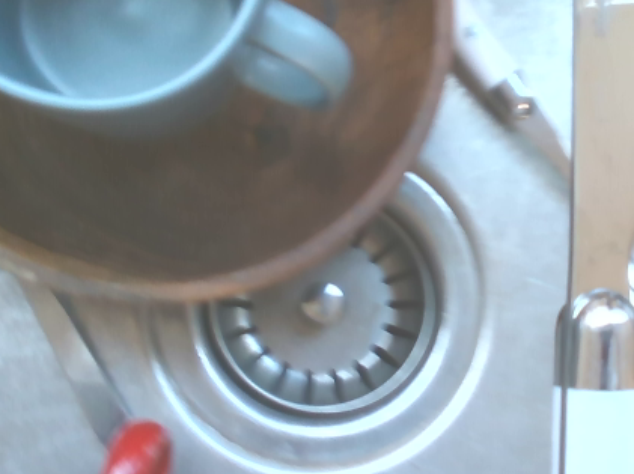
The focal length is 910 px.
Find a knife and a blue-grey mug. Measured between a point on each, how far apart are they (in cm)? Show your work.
Knife: at (100, 401), depth ≈ 30.4 cm
Blue-grey mug: at (119, 17), depth ≈ 29.3 cm
Difference across the image ≈ 12.5 cm
Depth difference = 30.4 - 29.3 = 1.1 cm
Straight-line distance = sqrt(difference across the image^2 + depth difference^2) = sqrt(12.5^2 + 1.1^2) = 12.5 cm
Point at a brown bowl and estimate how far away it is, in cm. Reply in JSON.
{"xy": [217, 211], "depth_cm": 29.8}
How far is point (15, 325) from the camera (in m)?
0.30
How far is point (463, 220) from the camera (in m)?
0.32
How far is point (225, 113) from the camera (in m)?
0.31
